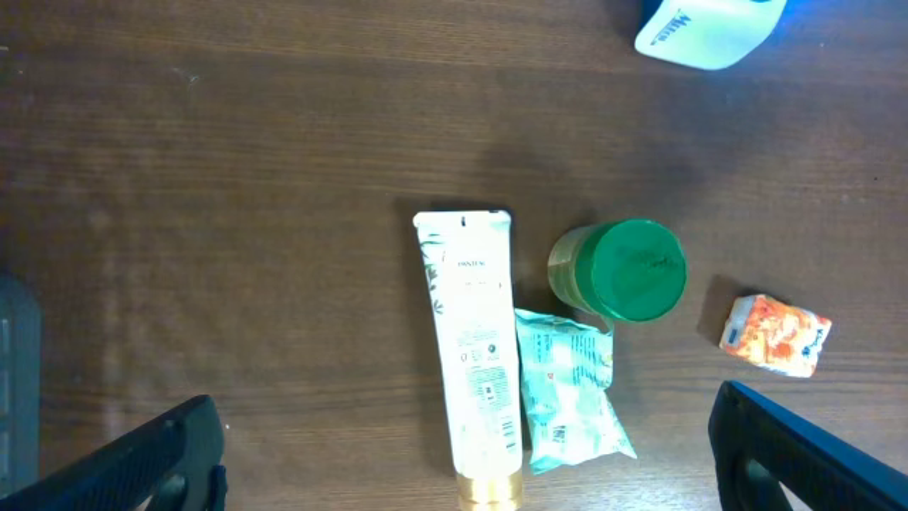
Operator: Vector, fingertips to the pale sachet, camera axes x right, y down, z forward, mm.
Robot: (83, 63, 237)
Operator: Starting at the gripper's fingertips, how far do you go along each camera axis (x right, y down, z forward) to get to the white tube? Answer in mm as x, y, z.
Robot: (11, 31, 230)
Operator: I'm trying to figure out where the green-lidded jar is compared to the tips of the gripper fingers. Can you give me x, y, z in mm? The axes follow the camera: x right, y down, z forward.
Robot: (113, -25, 195)
